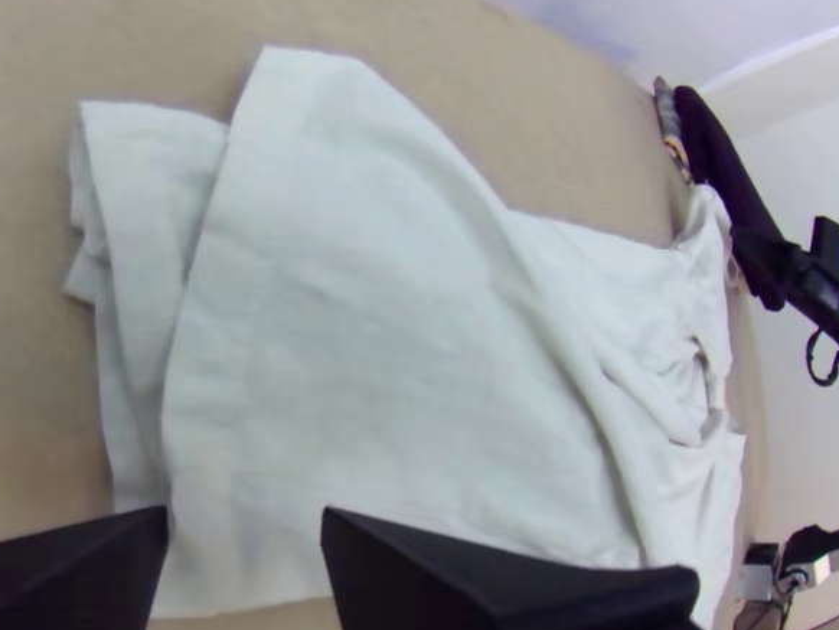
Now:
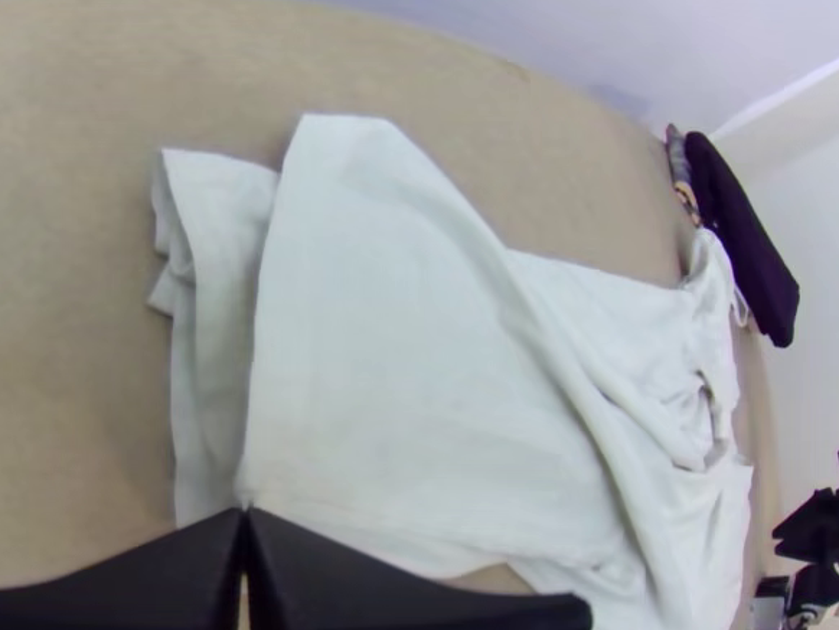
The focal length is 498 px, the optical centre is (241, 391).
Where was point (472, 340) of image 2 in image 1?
[454, 315]
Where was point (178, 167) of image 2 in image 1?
[97, 120]
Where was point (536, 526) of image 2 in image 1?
[525, 520]
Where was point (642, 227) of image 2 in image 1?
[633, 183]
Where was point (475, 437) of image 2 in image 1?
[458, 427]
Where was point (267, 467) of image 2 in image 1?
[213, 481]
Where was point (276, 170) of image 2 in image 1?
[224, 119]
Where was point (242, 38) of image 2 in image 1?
out of view
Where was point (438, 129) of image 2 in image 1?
[414, 72]
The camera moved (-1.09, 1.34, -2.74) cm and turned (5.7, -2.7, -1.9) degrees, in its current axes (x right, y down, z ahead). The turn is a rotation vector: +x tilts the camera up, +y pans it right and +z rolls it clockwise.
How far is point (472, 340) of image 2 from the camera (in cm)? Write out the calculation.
Match in image 1: (454, 315)
Lens distortion: too large to triangulate
Depth by eye ≈ 20.0 cm
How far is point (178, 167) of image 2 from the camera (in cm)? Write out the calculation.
Match in image 1: (97, 120)
Lens distortion: too large to triangulate
Depth by eye ≈ 17.4 cm
